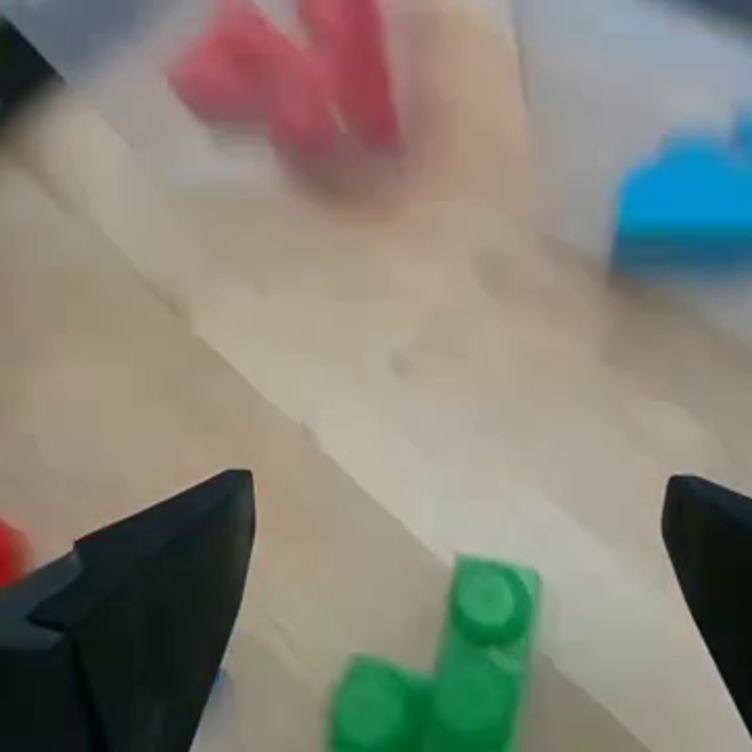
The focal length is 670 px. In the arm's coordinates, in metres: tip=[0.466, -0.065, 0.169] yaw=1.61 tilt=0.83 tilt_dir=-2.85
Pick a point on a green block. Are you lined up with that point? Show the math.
Green block: pixel (481, 667)
Where the gripper would land if lowered straight down: (550, 607)
Offset right in the picture ≈ -0.023 m
Offset up in the picture ≈ -0.022 m
Picture right, in the arm's axes = (cos(yaw), sin(yaw)) = (cos(1.61), sin(1.61)) = (-0.039, 0.999)
Picture up, in the arm's axes = (-sin(yaw), cos(yaw)) = (-0.999, -0.039)
Move = offset right × picture right + offset up × picture up = -0.023 × (-0.039, 0.999) + (-0.022) × (-0.999, -0.039) = (0.023, -0.022) m
Target = tip + move = (0.466, -0.065) + (0.023, -0.022) = (0.489, -0.087) m
Distance to move = √(0.023² + (-0.022)²) = 0.032 m
Lined up (within 0.02 m)? 0.032 ≥ 0.02, so no
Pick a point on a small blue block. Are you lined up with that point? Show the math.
Small blue block: pixel (700, 205)
Where the gripper would land if lowered straight down: (550, 607)
Offset right in the picture ≈ 0.078 m
Offset up in the picture ≈ 0.153 m
Picture right, in the arm's axes = (cos(yaw), sin(yaw)) = (cos(1.61), sin(1.61)) = (-0.039, 0.999)
Picture up, in the arm's axes = (-sin(yaw), cos(yaw)) = (-0.999, -0.039)
Move = offset right × picture right + offset up × picture up = 0.078 × (-0.039, 0.999) + 0.153 × (-0.999, -0.039) = (-0.156, 0.072) m
Target = tip + move = (0.466, -0.065) + (-0.156, 0.072) = (0.310, 0.007) m
Distance to move = √((-0.156)² + 0.072²) = 0.172 m
Lined up (within 0.02 m)? 0.172 ≥ 0.02, so no
